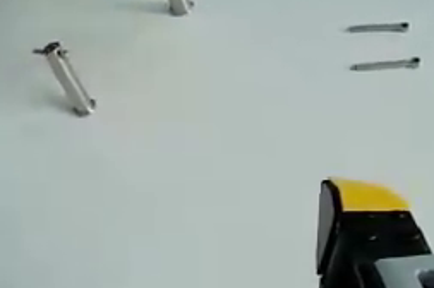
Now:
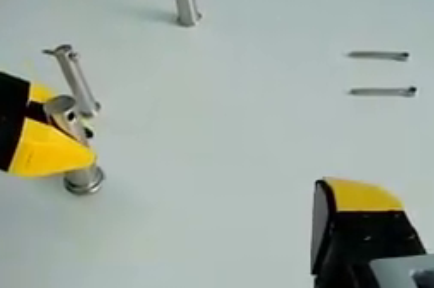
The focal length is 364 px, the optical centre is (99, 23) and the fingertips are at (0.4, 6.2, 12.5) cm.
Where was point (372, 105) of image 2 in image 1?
[373, 80]
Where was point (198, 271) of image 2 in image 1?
[204, 268]
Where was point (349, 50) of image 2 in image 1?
[346, 25]
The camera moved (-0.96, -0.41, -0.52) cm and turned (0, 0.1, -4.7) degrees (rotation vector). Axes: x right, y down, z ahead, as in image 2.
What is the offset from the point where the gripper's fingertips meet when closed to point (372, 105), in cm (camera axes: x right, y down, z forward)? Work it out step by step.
In image 1: (373, 80)
Lens distortion: too large to triangulate
Depth by eye ≈ 19.0 cm
Right of the camera ≈ 18.4 cm
Down from the camera ≈ 5.5 cm
From the fingertips = (right, down, depth) - fingertips = (18.4, 5.5, 19.0) - (0.4, 6.2, 12.5) = (18.0, -0.7, 6.5) cm
Between the fingers? no
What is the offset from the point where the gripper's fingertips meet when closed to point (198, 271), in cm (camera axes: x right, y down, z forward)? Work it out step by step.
In image 1: (204, 268)
Lens distortion: too large to triangulate
Depth by eye ≈ 14.7 cm
Right of the camera ≈ 4.9 cm
Down from the camera ≈ 12.5 cm
From the fingertips = (right, down, depth) - fingertips = (4.9, 12.5, 14.7) - (0.4, 6.2, 12.5) = (4.5, 6.3, 2.2) cm
Between the fingers? no
